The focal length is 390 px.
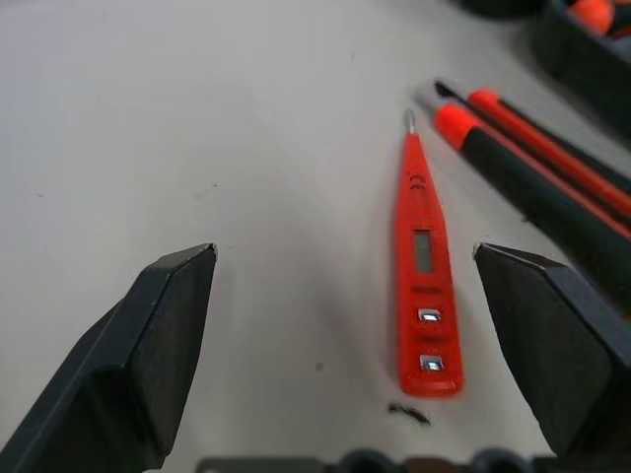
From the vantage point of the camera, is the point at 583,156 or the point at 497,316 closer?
the point at 497,316

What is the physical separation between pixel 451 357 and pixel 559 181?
0.277 ft

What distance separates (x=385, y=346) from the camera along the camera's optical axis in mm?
122

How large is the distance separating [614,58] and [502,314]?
0.469 feet

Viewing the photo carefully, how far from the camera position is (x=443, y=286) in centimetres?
12.4

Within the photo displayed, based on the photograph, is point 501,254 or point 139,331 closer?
point 139,331

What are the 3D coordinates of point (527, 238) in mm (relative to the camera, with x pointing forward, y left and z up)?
(147, -80, 0)

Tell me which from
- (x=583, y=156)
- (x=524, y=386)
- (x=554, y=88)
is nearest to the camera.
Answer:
(x=524, y=386)

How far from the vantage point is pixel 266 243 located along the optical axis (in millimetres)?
142

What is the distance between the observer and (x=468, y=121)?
164mm

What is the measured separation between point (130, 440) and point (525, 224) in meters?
0.147

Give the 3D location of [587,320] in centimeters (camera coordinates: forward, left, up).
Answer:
(6.3, -4.4, -1.3)

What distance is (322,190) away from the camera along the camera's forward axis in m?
0.156

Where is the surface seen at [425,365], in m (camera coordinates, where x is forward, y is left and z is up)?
(0.112, -0.031, -0.037)

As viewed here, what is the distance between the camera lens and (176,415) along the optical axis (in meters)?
0.074

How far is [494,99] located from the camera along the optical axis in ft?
0.551

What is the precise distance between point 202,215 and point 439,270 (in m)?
0.089

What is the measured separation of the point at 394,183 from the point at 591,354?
106 millimetres

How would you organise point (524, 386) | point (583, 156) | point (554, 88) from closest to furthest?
point (524, 386), point (583, 156), point (554, 88)

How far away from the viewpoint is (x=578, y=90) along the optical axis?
17.7 cm

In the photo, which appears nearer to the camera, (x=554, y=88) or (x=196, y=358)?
(x=196, y=358)

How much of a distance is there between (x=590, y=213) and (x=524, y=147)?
0.036m

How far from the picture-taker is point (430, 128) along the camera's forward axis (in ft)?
0.579
